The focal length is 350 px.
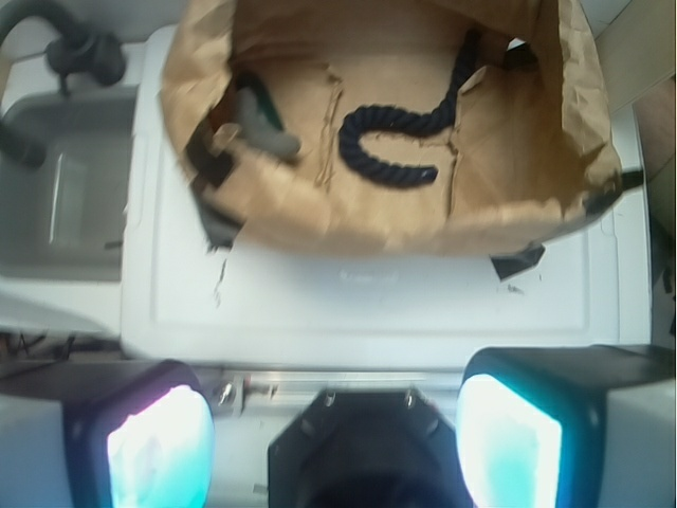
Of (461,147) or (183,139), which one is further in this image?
(461,147)

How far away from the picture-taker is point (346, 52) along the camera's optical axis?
28.6 centimetres

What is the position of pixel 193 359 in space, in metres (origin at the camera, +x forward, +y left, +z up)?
(0.281, 0.105, -0.081)

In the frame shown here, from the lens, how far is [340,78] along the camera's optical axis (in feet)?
0.939

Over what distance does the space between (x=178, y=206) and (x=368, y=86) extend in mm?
190

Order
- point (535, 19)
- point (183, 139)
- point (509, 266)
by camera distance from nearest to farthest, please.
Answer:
point (183, 139)
point (535, 19)
point (509, 266)

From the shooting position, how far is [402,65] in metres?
0.288

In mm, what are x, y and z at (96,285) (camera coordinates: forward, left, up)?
(295, 196, -23)

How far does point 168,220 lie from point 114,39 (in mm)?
181

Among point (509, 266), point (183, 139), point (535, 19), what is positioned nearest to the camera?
point (183, 139)

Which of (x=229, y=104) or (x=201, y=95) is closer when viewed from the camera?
(x=201, y=95)

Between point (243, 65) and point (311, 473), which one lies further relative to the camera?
point (243, 65)

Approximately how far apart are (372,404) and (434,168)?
0.188 meters

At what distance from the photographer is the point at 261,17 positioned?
0.250 meters

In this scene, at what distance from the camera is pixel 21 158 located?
259mm

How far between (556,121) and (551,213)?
0.278ft

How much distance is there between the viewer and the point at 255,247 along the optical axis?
0.939 feet

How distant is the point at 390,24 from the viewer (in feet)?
0.896

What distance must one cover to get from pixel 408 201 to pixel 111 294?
0.263 metres

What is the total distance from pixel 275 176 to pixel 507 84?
23.5 centimetres

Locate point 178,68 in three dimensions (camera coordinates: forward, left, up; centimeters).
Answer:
(19.1, 8.1, 10.8)

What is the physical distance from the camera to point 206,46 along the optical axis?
0.613 feet

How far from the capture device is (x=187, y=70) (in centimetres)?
18.9
